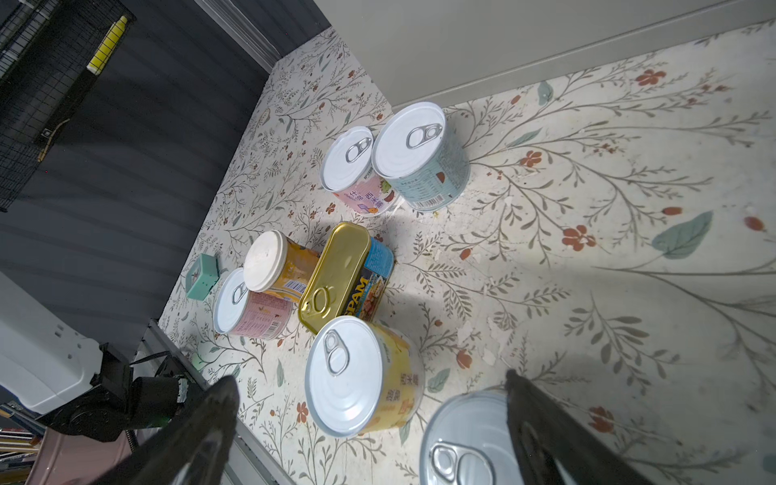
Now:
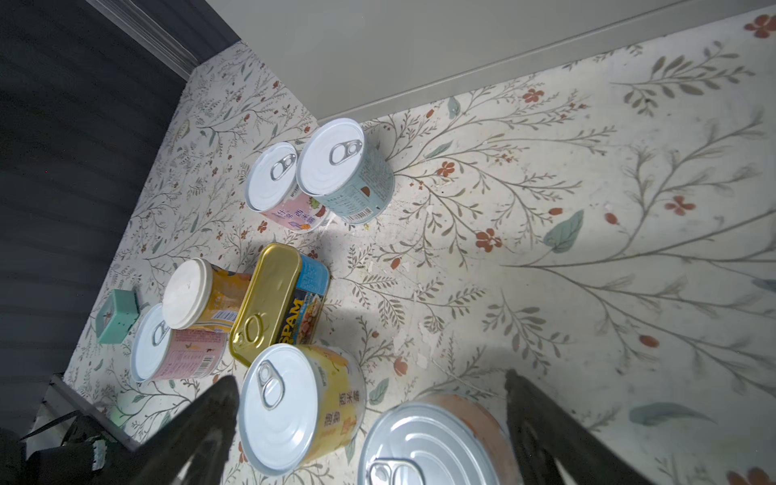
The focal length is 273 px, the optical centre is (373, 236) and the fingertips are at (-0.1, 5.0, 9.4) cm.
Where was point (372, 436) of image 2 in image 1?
[436, 419]
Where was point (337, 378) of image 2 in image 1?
[399, 357]
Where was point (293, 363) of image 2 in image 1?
[359, 336]
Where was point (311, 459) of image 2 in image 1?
[368, 430]
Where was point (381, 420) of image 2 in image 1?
[446, 406]
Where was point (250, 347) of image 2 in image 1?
[317, 316]
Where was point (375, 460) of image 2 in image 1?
[439, 443]
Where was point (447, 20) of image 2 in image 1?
out of view
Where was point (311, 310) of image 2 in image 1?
[374, 290]
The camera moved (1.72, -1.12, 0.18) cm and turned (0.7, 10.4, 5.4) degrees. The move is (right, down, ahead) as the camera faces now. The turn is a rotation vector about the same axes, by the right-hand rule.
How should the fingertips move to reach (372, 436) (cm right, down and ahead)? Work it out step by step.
Match in image 1: (436, 419)
Lens distortion: small
Corrected for the turn = (436, 419) rotated by (-0.7, -10.4, -5.4) degrees = (402, 414)
Disparity in x = 402 - 372 = 30 px
Pixels from centre = 402 - 373 = 29 px
Depth = (focal length · move right - pixels from centre · move ahead) / disparity = (273 · 1.72 - 29 · 0.18) / 30 = (469.56 - 5.22) / 30 = 464.34 / 30 = 15.5 cm
Right of the camera ≈ -0.1 cm
Down from the camera ≈ 10.7 cm
Offset = (right, down, depth) - fingertips = (-0.1, 10.7, 15.5) - (-0.1, 5.0, 9.4) = (0.0, 5.7, 6.1) cm
Between the fingers? no
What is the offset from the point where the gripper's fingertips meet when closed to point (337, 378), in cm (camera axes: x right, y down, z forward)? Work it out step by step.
Match in image 1: (399, 357)
Lens distortion: small
Corrected for the turn = (399, 357) rotated by (-0.7, -10.4, -5.4) degrees = (361, 360)
Disparity in x = 361 - 337 = 24 px
Pixels from centre = 361 - 373 = -12 px
Depth = (focal length · move right - pixels from centre · move ahead) / disparity = (273 · 1.72 - (-12) · 0.18) / 24 = (469.56 - (-2.16)) / 24 = 471.72 / 24 = 19.7 cm
Right of the camera ≈ -2.6 cm
Down from the camera ≈ 9.6 cm
Offset = (right, down, depth) - fingertips = (-2.6, 9.6, 19.7) - (-0.1, 5.0, 9.4) = (-2.5, 4.6, 10.3) cm
Between the fingers? no
